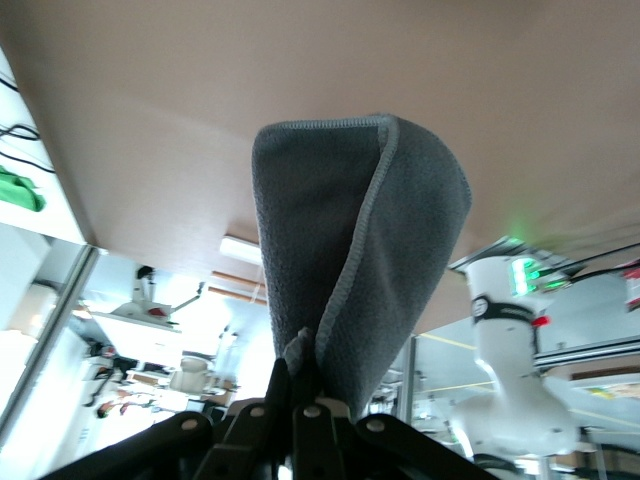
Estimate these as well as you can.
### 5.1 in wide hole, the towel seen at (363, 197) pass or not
Yes

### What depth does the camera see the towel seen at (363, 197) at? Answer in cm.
About 18.0 cm

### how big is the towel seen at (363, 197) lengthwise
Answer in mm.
About 125 mm

